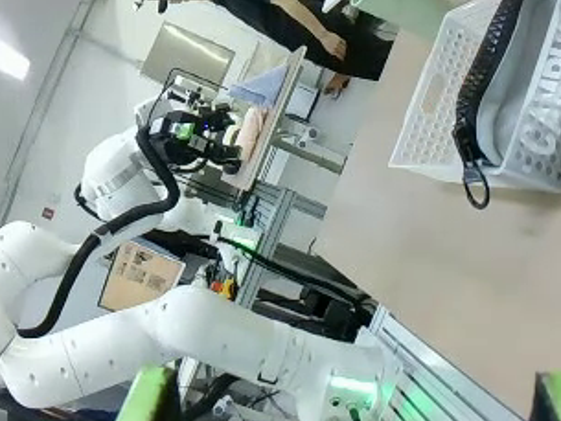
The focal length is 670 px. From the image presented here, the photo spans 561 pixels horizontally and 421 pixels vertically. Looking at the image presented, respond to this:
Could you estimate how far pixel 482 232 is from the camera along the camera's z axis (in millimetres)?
670

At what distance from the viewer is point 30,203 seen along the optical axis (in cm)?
543.9

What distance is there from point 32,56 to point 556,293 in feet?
16.516

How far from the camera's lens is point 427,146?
0.798 meters

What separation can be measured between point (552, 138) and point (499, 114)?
0.053 meters

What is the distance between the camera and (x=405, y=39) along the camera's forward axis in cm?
120.3

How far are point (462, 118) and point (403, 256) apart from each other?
1.030 feet

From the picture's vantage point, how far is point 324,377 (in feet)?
3.510

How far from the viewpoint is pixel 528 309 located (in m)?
0.540

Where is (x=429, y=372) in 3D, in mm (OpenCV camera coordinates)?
(217, 240, 951)

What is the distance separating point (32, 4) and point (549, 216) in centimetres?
455.5

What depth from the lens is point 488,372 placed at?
0.565 m

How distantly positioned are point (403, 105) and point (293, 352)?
1.437 ft

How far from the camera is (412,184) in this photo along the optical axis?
0.900 m

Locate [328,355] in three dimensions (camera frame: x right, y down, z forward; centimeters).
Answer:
(7.7, 23.9, 107.9)

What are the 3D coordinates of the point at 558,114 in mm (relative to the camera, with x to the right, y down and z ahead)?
(237, -80, 533)

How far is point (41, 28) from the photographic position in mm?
4806
